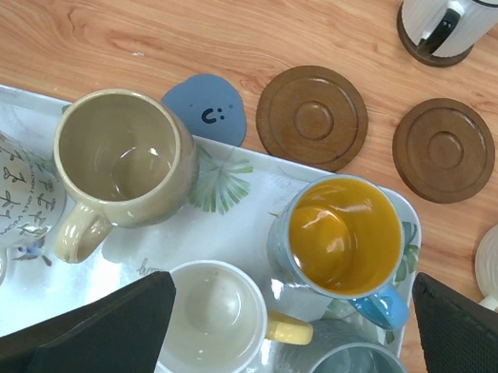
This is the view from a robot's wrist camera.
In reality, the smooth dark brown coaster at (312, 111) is 109 millimeters wide.
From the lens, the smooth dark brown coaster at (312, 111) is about 403 millimeters away.
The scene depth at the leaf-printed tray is 387 millimeters.
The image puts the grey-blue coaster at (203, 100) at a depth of 390 millimeters.
